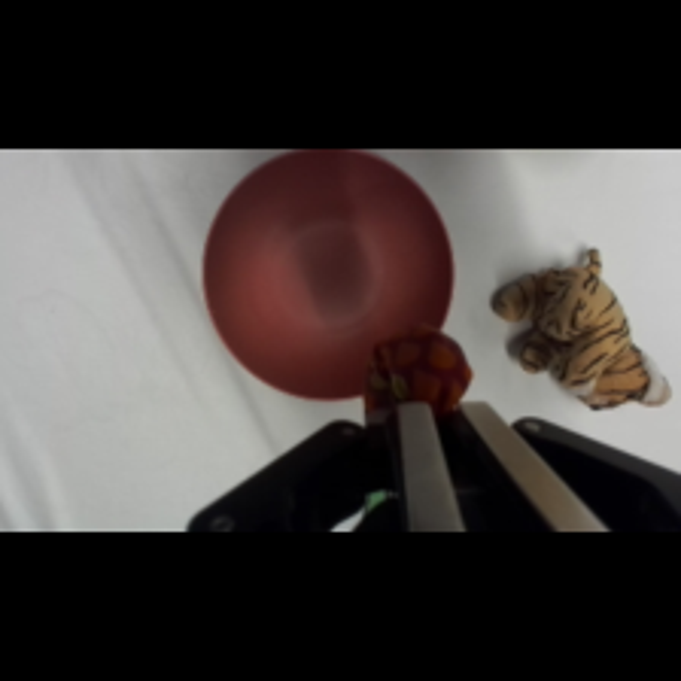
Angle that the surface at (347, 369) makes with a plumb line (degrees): 26°
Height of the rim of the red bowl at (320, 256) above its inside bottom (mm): 55 mm
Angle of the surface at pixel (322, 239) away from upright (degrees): 89°
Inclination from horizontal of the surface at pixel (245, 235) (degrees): 64°
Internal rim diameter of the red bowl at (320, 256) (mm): 161 mm
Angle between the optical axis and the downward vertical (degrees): 13°
